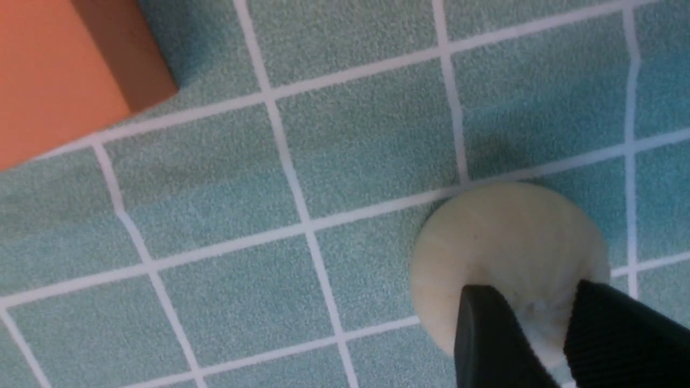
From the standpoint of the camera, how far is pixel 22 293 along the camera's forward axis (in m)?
0.145

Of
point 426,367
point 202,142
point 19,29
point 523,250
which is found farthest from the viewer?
point 426,367

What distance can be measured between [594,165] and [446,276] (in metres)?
0.061

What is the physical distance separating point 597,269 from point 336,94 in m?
0.078

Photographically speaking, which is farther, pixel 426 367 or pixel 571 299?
pixel 426 367

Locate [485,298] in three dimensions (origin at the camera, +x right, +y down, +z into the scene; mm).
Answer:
(29, 21, 104)

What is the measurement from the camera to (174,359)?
0.156 meters

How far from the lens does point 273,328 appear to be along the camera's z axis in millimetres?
155

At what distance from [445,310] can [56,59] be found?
0.318ft

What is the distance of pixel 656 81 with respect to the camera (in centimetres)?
13.4

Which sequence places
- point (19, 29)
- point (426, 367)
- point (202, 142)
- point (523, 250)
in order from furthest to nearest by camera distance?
1. point (426, 367)
2. point (202, 142)
3. point (523, 250)
4. point (19, 29)

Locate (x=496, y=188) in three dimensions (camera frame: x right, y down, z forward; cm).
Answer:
(3.8, -0.3, 12.4)

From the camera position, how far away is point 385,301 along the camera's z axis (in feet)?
0.506

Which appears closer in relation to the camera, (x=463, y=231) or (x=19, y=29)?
(x=19, y=29)

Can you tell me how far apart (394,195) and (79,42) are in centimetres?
8.6

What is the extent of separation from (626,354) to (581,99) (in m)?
0.070

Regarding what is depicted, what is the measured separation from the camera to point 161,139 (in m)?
0.132

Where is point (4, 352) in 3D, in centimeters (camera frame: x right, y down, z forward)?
(-10.7, 4.8, 15.1)

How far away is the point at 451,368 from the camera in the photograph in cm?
16.5

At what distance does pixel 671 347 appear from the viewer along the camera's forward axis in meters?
0.085

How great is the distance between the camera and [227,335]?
6.09 inches

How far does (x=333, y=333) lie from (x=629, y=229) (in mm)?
97

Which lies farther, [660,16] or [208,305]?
[208,305]
